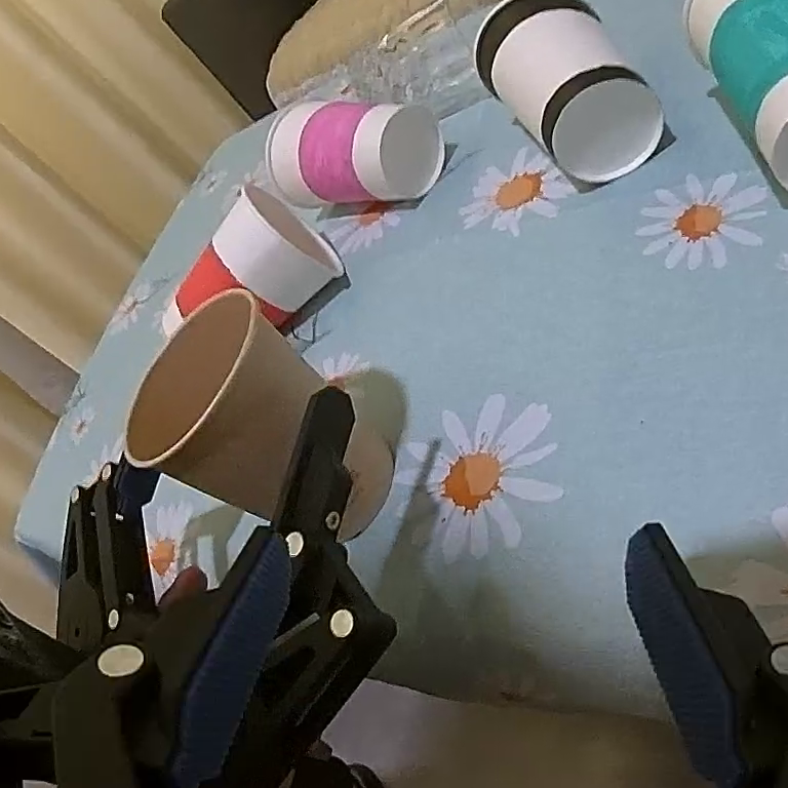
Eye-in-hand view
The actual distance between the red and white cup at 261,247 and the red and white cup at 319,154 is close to 7.6cm.
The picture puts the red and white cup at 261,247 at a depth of 30.7cm.
